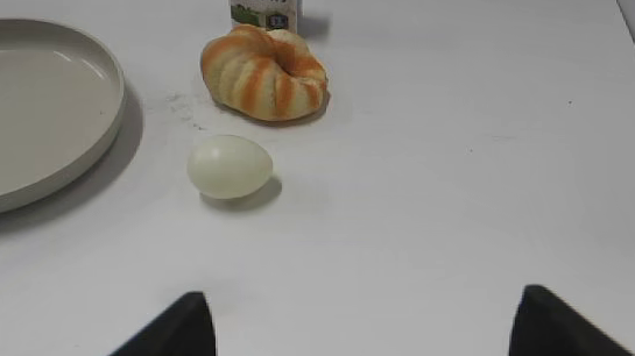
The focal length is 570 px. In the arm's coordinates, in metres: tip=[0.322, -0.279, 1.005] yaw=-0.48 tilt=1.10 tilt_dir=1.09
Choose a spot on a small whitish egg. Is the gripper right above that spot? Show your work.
Small whitish egg: pixel (232, 168)
Spot straight below the gripper: below the image
Offset right in the image ≈ -0.087 m
Offset up in the image ≈ 0.220 m
Image right, in the arm's axes = (cos(yaw), sin(yaw)) = (cos(-0.48), sin(-0.48)) = (0.887, -0.462)
Image up, in the arm's axes = (-sin(yaw), cos(yaw)) = (0.462, 0.887)
Move = offset right × image right + offset up × image up = -0.087 × (0.887, -0.462) + 0.220 × (0.462, 0.887) = (0.024, 0.235) m
Target = tip + move = (0.322, -0.279) + (0.024, 0.235) = (0.346, -0.044) m
Distance to move = √(0.024² + 0.235²) = 0.236 m
Lined up (within 0.02 m)? 0.236 ≥ 0.02, so no
